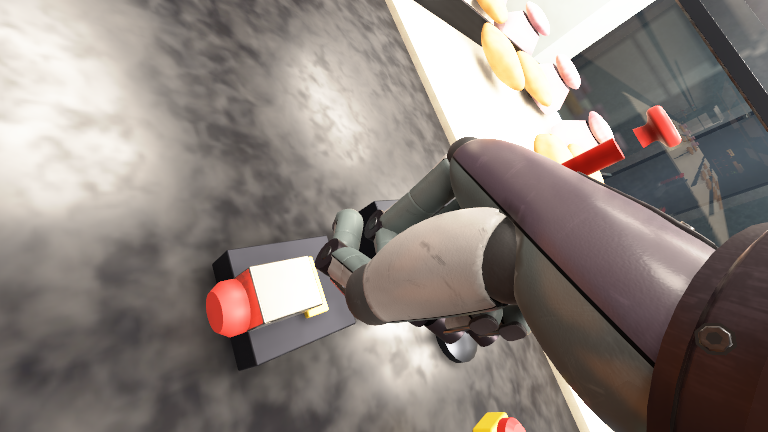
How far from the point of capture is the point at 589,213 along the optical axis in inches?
2.70

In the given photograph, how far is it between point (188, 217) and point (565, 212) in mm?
332

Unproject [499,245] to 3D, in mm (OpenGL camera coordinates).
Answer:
(28, -7, -81)

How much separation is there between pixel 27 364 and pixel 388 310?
261mm

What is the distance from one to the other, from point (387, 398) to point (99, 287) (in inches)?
11.73

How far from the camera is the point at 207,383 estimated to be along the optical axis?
272 millimetres

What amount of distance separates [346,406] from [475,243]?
0.330 meters

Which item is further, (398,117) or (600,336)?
(398,117)

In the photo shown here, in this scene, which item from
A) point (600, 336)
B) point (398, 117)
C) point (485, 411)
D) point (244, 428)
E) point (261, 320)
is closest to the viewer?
point (600, 336)

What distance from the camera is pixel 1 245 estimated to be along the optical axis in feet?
0.742

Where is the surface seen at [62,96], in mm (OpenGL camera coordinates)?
(-277, 103, -287)

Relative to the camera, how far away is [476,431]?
1.181 ft

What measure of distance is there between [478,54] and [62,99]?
122.7 centimetres

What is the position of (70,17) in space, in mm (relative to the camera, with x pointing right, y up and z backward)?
(-300, 190, -319)

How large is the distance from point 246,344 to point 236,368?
3.5cm

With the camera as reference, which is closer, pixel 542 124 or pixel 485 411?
pixel 485 411

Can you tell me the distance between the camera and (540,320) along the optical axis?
6.7cm

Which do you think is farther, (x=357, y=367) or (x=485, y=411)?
(x=485, y=411)

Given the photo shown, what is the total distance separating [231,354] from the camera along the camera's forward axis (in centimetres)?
29.3

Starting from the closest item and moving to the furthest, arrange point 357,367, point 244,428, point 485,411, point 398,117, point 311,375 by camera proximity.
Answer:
point 244,428
point 311,375
point 357,367
point 485,411
point 398,117

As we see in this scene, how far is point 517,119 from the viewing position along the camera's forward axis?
47.84 inches

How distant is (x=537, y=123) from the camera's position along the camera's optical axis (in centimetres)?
141.3

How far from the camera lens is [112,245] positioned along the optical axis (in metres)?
0.268
